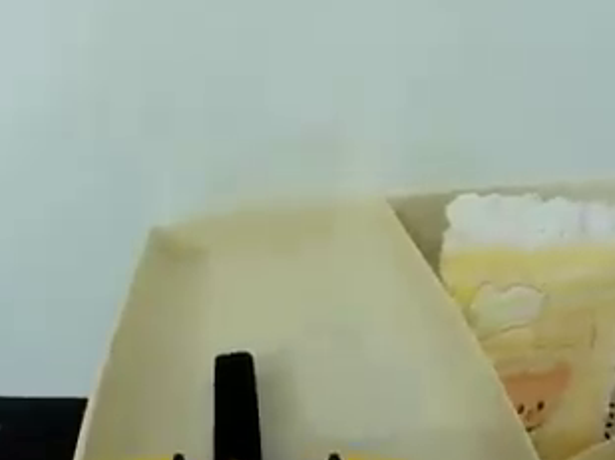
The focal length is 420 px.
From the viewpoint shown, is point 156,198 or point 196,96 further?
point 156,198

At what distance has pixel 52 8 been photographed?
154mm

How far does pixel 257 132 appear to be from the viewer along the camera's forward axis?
0.208 metres

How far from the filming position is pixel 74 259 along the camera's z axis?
224 millimetres

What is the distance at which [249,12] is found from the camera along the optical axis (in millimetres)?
177

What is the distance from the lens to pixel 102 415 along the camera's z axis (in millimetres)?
114

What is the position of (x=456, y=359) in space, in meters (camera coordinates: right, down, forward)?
(0.052, 0.043, 0.134)

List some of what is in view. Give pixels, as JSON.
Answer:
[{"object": "open cream drawer", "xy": [365, 327]}]

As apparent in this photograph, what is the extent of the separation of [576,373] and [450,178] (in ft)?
0.435

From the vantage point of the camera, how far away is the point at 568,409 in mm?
185

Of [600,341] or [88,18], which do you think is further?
[600,341]

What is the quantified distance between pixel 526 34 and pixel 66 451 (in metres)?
0.406

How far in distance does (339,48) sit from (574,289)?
0.533 feet

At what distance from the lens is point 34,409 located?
0.872 feet

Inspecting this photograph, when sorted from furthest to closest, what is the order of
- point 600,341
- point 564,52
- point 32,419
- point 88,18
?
point 32,419 > point 564,52 > point 600,341 > point 88,18

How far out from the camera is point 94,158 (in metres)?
0.197

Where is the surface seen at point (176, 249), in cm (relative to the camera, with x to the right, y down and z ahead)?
(-6.6, 1.0, 20.4)

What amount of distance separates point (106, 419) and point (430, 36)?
0.222 metres
